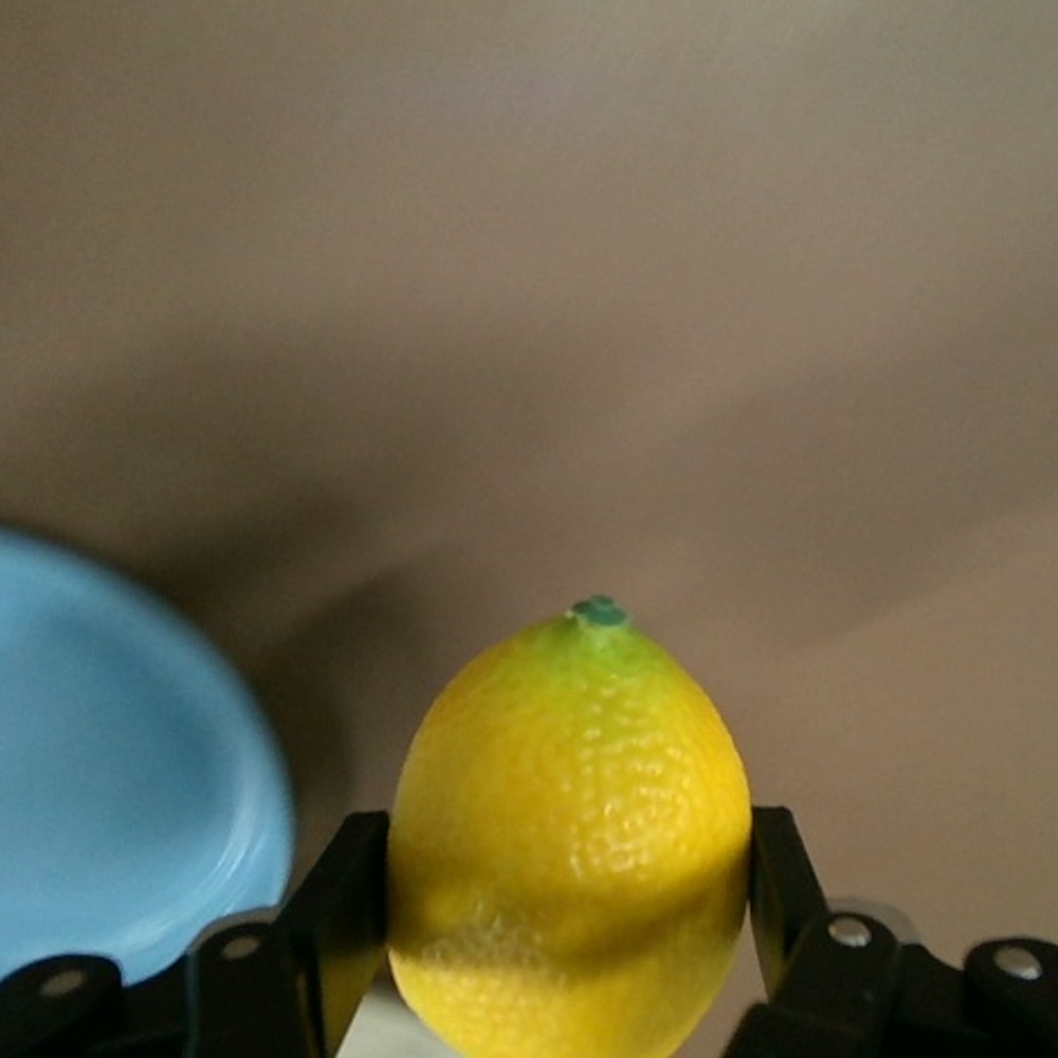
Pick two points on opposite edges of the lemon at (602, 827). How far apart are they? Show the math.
Real size ≈ 5.7 cm
Opposite edges: (391, 827), (749, 827)
Size in pixels = 749 - 391 = 358 px
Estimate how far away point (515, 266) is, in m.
0.229
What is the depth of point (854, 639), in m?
0.287
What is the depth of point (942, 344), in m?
0.249
